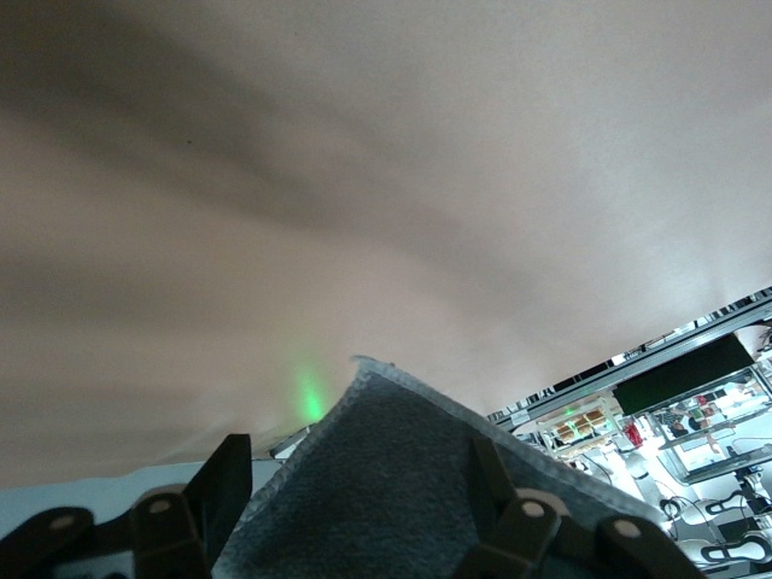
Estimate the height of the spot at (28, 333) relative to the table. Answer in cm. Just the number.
0.0
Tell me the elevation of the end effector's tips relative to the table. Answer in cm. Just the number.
21.1
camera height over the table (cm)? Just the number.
23.3
